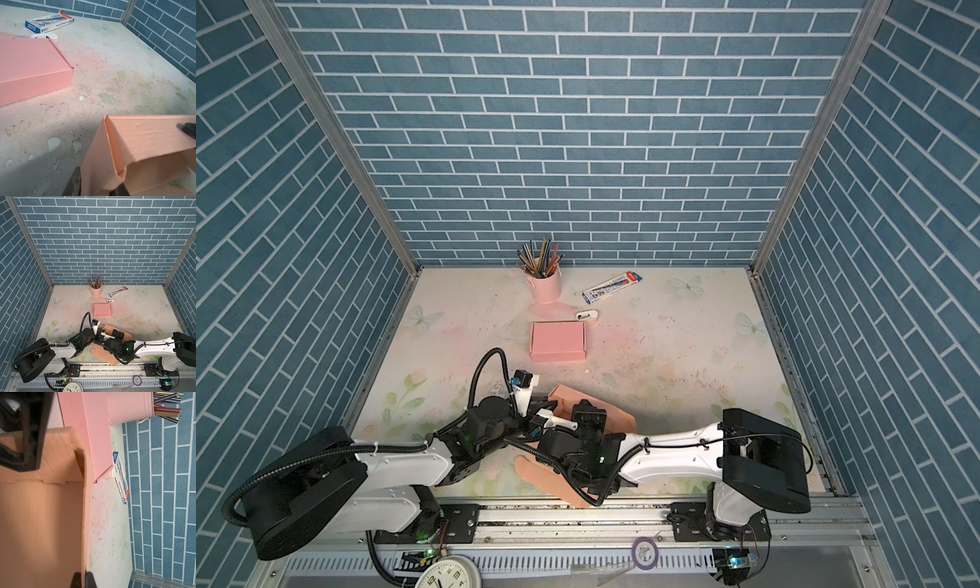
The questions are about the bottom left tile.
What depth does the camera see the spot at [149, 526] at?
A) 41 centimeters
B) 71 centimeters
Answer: B
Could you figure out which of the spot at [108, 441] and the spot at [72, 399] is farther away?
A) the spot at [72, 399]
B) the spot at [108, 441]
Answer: B
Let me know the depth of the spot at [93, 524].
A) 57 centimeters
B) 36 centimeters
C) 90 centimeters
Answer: B
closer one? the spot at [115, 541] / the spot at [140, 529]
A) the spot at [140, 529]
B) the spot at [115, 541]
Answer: B
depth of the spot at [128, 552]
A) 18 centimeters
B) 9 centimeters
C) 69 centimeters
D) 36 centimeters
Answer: C
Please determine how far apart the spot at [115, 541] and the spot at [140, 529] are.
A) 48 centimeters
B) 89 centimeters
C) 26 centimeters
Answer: C
